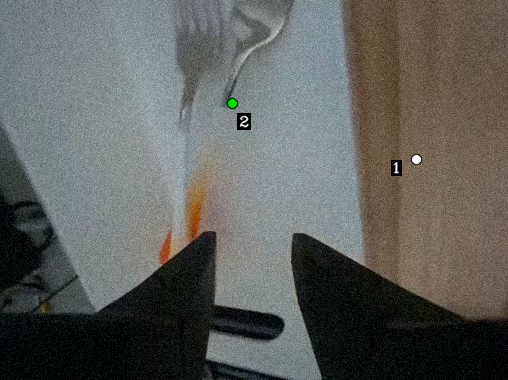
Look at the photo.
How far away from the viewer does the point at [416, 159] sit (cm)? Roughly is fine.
17 cm
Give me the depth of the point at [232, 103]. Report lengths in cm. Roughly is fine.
19 cm
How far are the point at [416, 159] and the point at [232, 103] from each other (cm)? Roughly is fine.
10 cm
